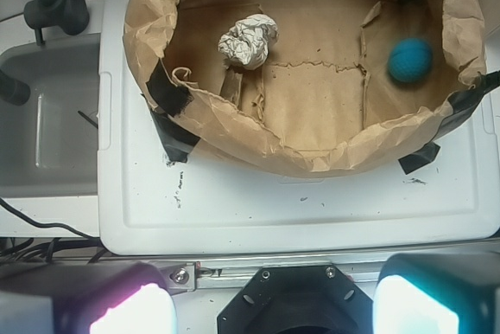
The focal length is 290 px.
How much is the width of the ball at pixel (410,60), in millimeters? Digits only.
41

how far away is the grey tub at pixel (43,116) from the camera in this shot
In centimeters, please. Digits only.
32.6

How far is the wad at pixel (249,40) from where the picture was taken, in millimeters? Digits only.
247

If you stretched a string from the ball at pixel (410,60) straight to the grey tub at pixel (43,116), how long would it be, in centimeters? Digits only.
41.2

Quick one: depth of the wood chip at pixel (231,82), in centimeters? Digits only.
27.5

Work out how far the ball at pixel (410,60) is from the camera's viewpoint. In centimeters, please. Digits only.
26.3

